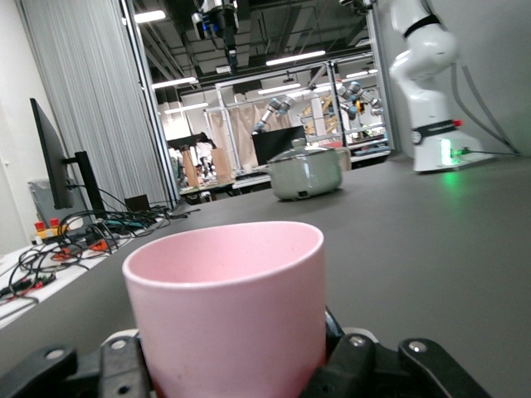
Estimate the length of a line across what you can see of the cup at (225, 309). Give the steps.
True span ≈ 6.0 cm
Endpoints: (133, 309), (324, 309)
Apparent span = 324 - 133 = 191 px
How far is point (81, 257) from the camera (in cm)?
90.4
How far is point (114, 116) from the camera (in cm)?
268.6
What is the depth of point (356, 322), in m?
0.282
